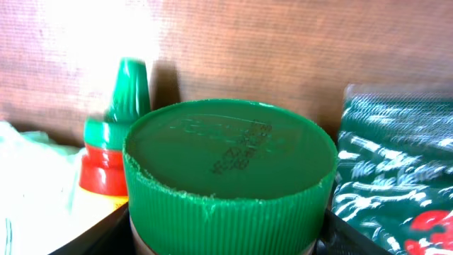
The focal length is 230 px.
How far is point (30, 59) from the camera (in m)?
0.143
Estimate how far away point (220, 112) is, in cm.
9.0
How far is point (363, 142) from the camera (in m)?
0.117
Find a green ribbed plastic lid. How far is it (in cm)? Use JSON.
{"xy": [230, 159], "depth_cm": 6.5}
